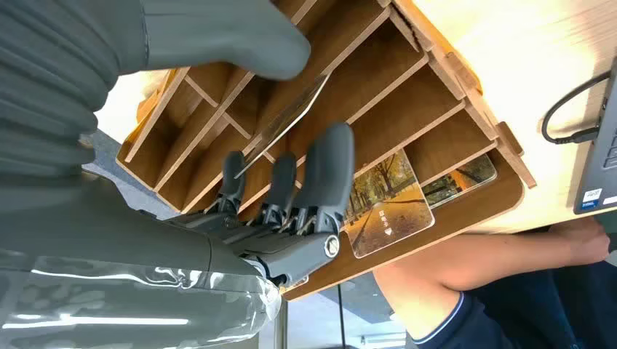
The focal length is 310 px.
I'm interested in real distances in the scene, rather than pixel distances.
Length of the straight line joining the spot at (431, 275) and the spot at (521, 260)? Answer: 12.3 cm
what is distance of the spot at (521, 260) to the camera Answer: It's about 40.4 cm away.
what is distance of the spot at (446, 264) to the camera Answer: 39.9 cm or so.
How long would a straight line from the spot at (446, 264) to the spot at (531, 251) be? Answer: Around 11.6 cm, point to point.
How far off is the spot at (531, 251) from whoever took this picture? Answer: That's 40.6 cm.
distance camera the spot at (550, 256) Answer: 40.7 cm, roughly.
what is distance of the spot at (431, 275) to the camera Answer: That's 39.7 cm.
